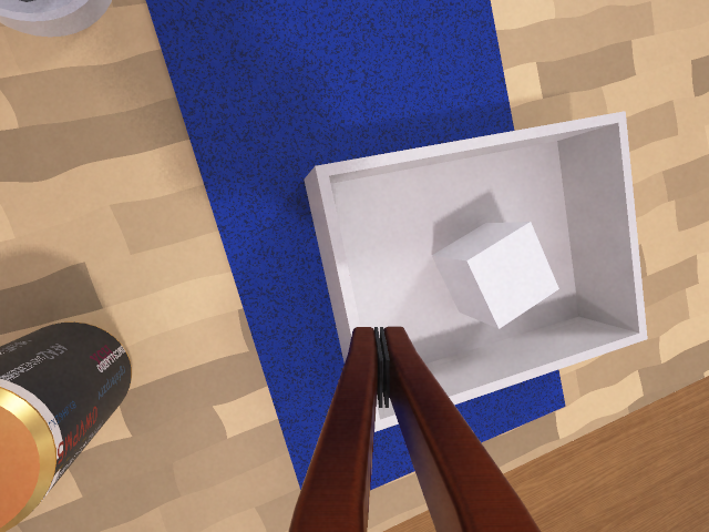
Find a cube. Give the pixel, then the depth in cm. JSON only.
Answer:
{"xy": [496, 272], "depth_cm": 26.4}

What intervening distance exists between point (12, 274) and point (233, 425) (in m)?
0.180

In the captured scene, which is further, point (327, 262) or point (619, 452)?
point (619, 452)

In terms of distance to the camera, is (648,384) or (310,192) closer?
(310,192)

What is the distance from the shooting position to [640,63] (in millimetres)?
349

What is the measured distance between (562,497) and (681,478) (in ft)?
1.925

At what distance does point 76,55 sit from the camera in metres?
0.245

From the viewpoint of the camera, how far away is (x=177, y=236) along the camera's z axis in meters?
0.269

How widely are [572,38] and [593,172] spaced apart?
0.126 metres

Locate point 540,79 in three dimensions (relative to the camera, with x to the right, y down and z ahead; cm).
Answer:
(16.0, -16.1, 32.6)

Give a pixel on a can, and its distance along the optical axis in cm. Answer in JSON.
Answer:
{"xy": [53, 407], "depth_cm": 17.5}

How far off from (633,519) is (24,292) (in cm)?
209.3

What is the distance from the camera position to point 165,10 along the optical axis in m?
0.253

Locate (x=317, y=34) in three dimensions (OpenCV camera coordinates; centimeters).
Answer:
(-2.7, -16.9, 27.8)

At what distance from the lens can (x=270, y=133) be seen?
0.907 ft

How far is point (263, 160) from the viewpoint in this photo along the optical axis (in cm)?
27.7

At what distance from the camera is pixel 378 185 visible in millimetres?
296

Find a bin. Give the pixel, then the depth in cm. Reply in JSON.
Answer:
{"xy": [455, 203], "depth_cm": 31.3}

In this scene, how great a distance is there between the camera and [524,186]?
0.327 meters

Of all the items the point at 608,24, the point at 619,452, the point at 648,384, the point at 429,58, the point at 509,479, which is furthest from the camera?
the point at 619,452
